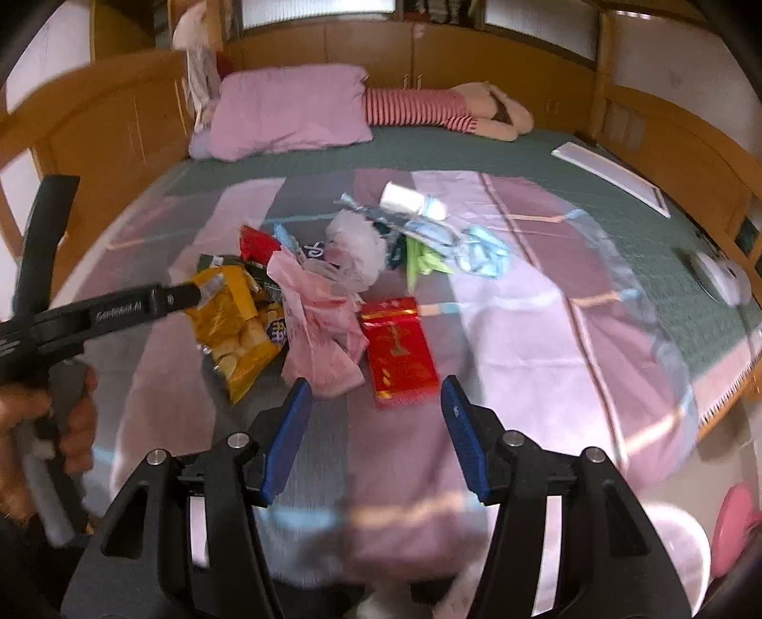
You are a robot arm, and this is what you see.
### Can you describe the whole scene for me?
A bed with a wooden frame is covered by a striped, multicoloured blanket, with a heap of crumpled bags and wrappers in the middle. A pillow and a red-and-white striped item lie at the far end. A black gripper reaches in from the bottom, and a hand holds a black handle-like device at the left.

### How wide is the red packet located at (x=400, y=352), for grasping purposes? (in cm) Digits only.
5.7

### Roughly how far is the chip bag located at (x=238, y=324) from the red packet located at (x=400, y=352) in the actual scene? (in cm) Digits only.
15.0

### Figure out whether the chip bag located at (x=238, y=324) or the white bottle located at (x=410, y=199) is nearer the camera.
chip bag

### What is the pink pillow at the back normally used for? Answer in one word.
Sleeping

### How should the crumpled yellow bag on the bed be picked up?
Pinch a fold of it gently and lift slowly so that it doesn't tear or spill anything that may be inside.

